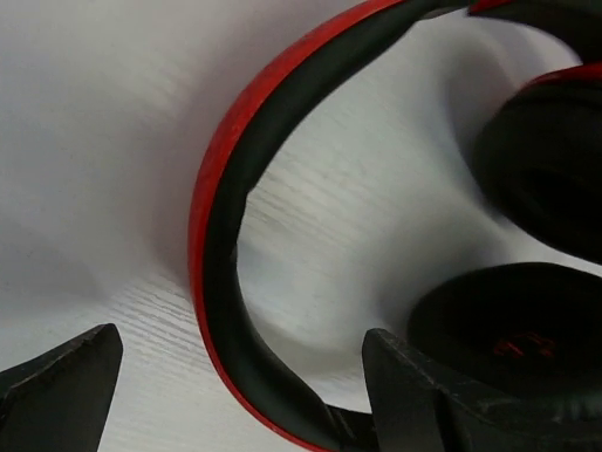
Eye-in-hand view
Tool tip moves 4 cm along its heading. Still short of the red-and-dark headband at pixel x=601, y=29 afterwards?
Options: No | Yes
Yes
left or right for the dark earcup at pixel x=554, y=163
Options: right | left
right
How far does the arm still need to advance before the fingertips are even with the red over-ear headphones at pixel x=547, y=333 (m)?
0.014 m
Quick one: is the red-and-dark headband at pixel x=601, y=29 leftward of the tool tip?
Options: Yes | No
No
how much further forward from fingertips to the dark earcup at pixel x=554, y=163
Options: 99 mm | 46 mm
46 mm
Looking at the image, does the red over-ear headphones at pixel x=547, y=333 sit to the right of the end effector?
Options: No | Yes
Yes
